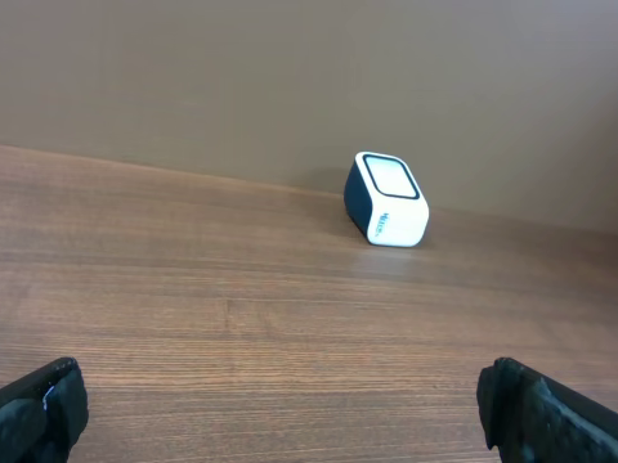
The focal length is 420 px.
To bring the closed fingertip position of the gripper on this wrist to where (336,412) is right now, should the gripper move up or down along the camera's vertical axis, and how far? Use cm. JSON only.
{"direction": "down", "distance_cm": 10.1}

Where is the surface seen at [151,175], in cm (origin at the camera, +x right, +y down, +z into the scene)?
(-21.6, -7.6, 56.1)

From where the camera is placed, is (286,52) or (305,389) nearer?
(305,389)

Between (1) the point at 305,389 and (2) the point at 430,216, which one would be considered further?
(2) the point at 430,216

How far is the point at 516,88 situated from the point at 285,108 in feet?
1.200

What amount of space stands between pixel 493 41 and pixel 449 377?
48.5cm

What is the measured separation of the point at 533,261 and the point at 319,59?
446mm

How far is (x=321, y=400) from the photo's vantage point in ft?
1.039

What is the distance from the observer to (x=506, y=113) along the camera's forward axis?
681 mm

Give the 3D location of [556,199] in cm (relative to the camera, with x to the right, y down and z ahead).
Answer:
(46.8, -6.0, 81.0)

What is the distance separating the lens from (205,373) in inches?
12.09

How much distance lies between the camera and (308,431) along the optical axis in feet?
0.953

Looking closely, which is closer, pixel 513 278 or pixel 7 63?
pixel 7 63

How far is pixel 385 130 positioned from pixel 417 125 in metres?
0.053

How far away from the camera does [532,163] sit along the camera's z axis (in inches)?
29.45

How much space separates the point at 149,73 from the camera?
0.525 metres

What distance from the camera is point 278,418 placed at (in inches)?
11.52

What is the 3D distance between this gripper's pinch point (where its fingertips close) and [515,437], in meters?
0.049

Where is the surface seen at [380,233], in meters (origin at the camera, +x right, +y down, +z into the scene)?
(0.093, 0.003, 0.554)

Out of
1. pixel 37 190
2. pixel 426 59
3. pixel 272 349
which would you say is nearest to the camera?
pixel 272 349

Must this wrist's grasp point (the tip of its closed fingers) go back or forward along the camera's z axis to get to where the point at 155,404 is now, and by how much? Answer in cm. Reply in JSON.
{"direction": "forward", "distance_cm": 17.9}

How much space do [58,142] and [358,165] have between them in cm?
40.6

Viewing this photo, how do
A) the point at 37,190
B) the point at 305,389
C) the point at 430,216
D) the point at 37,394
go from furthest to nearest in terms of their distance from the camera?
the point at 430,216 → the point at 37,190 → the point at 305,389 → the point at 37,394

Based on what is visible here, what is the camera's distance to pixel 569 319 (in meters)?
0.532

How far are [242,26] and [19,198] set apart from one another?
1.087 feet

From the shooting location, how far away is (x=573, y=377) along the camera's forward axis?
43.1cm

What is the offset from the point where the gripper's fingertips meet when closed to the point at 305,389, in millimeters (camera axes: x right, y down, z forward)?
(3, 88, 227)
